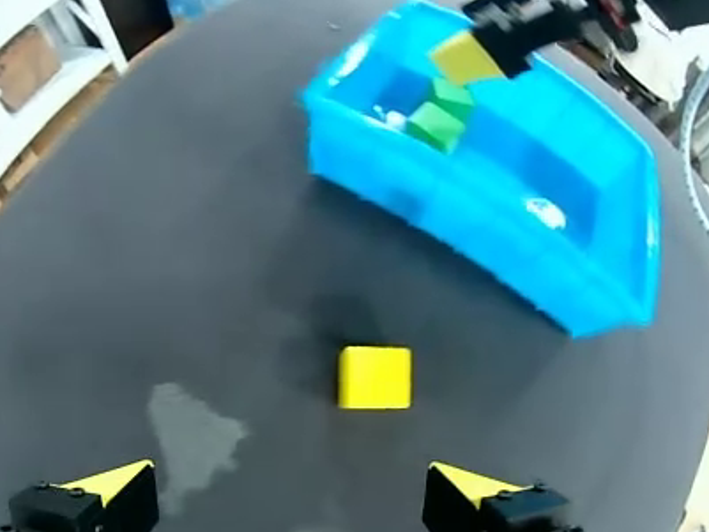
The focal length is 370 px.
> Which has the larger depth value, the surface at x=66, y=165 or the surface at x=313, y=463?
Options: the surface at x=313, y=463 | the surface at x=66, y=165
the surface at x=66, y=165
> From where this photo was taken, how far away is the surface at x=250, y=449?
Options: 17.7 centimeters | 34.1 centimeters | 9.2 centimeters | 65.6 centimeters
17.7 centimeters
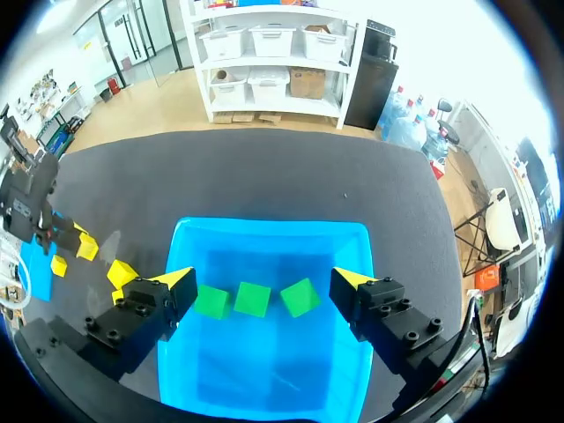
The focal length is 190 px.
> Which has the larger depth value, the surface at x=148, y=270 or the surface at x=340, y=109?
Options: the surface at x=148, y=270 | the surface at x=340, y=109
the surface at x=340, y=109
> From where this photo was taken, how far away is the surface at x=230, y=63?
Options: 221.4 centimeters | 145.6 centimeters | 63.0 centimeters | 95.7 centimeters
95.7 centimeters
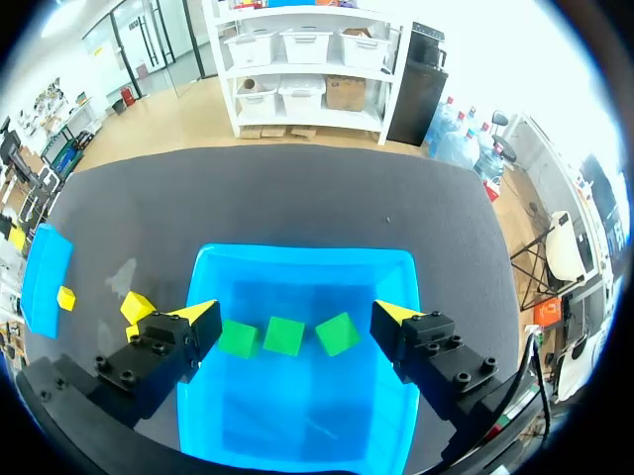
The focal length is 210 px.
> Which has the larger depth value, the surface at x=247, y=149 or the surface at x=231, y=66?
Options: the surface at x=247, y=149 | the surface at x=231, y=66
the surface at x=231, y=66
> From where this photo was taken, how far away is the surface at x=251, y=151?
Options: 31.2 centimeters | 14.9 centimeters
31.2 centimeters
